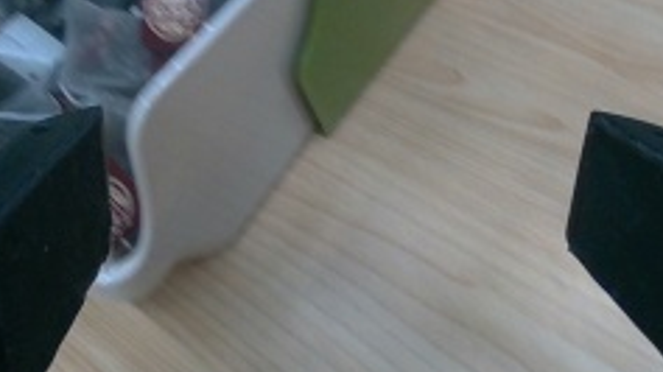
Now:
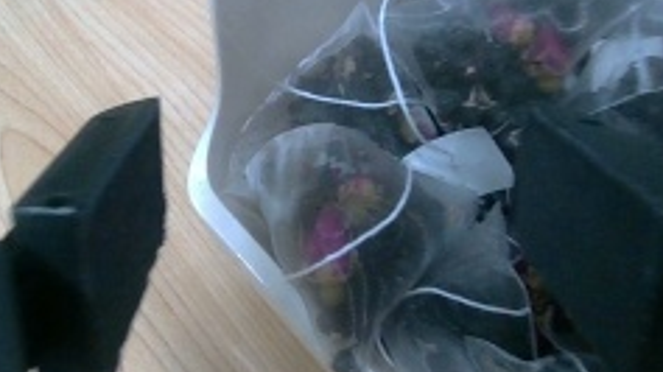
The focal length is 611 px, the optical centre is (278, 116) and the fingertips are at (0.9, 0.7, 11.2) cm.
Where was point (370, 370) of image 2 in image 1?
out of view
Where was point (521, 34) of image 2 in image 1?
out of view
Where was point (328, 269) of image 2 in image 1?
out of view
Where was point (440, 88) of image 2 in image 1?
out of view
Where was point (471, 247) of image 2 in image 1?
[25, 87]
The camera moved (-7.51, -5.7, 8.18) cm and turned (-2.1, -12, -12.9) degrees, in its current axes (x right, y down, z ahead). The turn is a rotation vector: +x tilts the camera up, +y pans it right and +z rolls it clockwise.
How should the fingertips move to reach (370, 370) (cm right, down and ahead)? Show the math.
In image 1: out of view, so can't triangulate
Depth by eye ≈ 12.0 cm
Right of the camera = (x − centre x) × depth / focal length = (370 − 278) × 12.0 / 611 = 1.8 cm
Down from the camera = (y − centre y) × depth / focal length = (370 − 116) × 12.0 / 611 = 5.0 cm
From the fingertips = (right, down, depth) − fingertips = (1.8, 5.0, 12.0) − (0.9, 0.7, 11.2) = (0.9, 4.3, 0.8) cm
If I closed now, would that point be between the fingertips? no
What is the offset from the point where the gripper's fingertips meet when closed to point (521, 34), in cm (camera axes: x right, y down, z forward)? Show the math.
In image 1: out of view, so can't triangulate
Depth by eye ≈ 13.1 cm
Right of the camera = (x − centre x) × depth / focal length = (521 − 278) × 13.1 / 611 = 5.2 cm
Down from the camera = (y − centre y) × depth / focal length = (34 − 116) × 13.1 / 611 = -1.8 cm
From the fingertips = (right, down, depth) − fingertips = (5.2, -1.8, 13.1) − (0.9, 0.7, 11.2) = (4.3, -2.5, 1.9) cm
If I closed now, would that point be between the fingertips? no
